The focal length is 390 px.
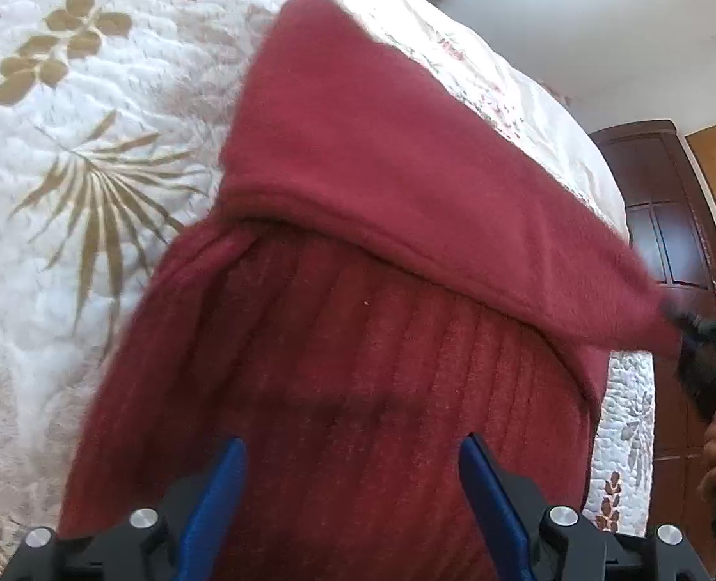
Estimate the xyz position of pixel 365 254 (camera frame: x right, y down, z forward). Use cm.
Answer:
(0.3, -1.6, 17.9)

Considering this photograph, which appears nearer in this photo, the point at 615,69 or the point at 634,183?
the point at 634,183

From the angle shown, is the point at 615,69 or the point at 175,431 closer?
the point at 175,431

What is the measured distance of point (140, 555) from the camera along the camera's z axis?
55mm

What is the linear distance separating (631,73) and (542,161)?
1.318 m

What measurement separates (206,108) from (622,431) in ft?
2.163

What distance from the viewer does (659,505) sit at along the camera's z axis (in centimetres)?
70.3

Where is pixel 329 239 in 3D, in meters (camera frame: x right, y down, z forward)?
(-0.012, -0.022, 0.168)

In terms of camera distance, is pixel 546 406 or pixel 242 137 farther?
pixel 546 406

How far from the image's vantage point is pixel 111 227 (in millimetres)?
143

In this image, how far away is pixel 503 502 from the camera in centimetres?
8.0

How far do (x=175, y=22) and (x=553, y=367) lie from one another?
0.344 metres

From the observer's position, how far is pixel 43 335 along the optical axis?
0.119 metres

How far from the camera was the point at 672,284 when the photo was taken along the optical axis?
97.4 centimetres

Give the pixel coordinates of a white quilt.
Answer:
(7, 208)

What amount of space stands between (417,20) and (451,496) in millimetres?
1066

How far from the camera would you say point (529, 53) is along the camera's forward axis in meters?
1.562

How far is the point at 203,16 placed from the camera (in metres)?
0.189
